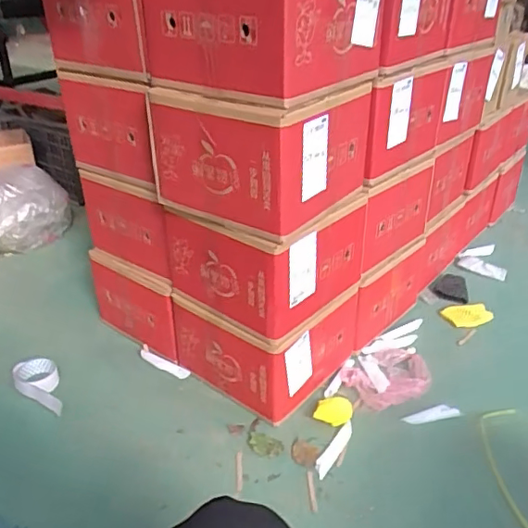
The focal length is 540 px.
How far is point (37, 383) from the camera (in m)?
1.184
